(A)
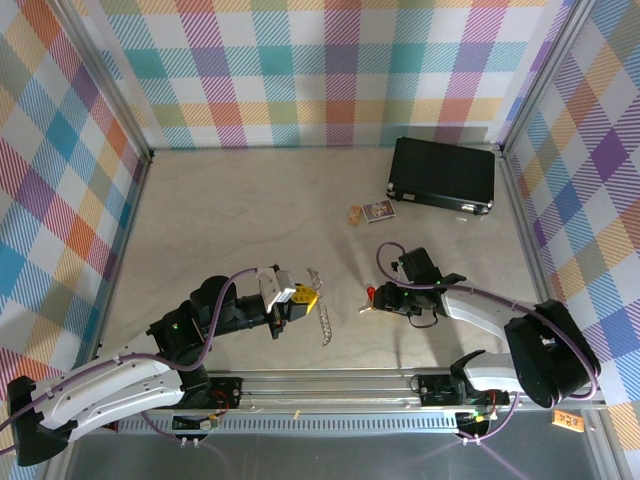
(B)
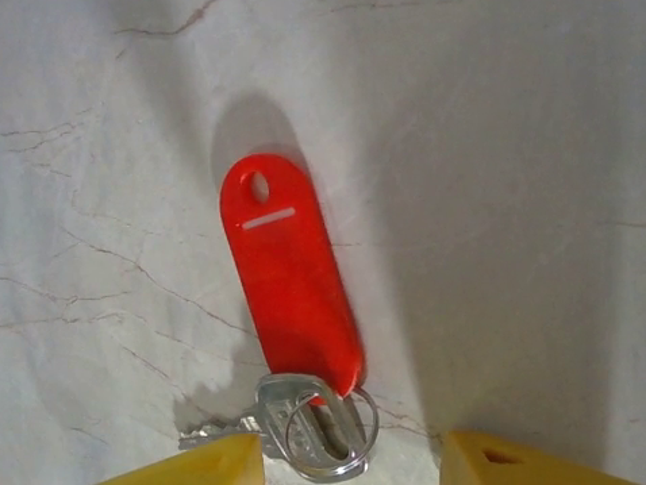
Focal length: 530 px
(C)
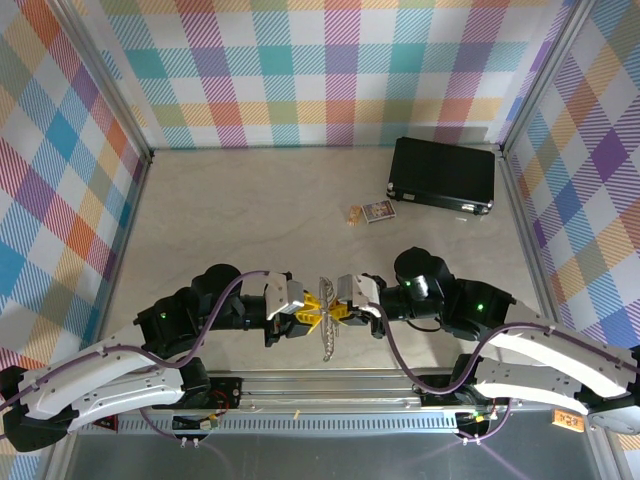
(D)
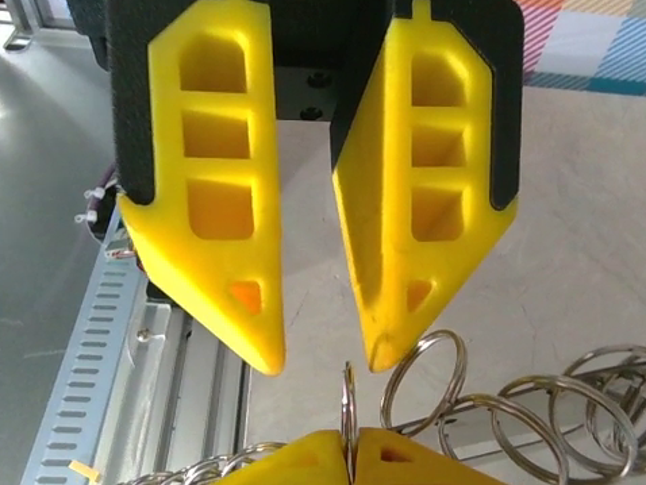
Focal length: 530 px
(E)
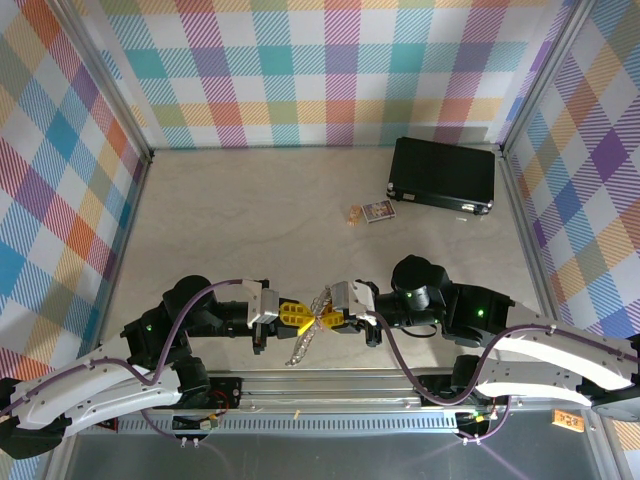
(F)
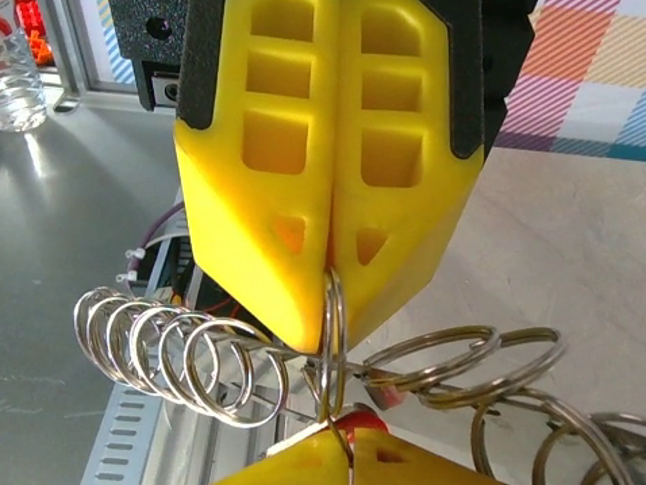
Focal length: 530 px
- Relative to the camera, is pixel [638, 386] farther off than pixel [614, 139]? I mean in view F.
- nope
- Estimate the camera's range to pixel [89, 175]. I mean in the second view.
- 12.9 cm
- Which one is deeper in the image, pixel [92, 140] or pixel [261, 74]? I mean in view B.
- pixel [92, 140]
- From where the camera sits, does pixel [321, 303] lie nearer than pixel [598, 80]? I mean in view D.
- yep
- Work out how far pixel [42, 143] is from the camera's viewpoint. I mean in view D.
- 53.4 cm
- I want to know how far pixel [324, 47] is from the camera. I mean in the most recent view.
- 8.9 cm
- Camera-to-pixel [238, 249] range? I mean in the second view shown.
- 10.4 cm
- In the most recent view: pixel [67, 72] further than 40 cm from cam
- yep
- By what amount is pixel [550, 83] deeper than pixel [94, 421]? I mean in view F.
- 29.2 cm
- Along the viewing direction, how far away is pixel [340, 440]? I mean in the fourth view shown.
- 8.4 cm
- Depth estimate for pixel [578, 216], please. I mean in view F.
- 60.8 cm
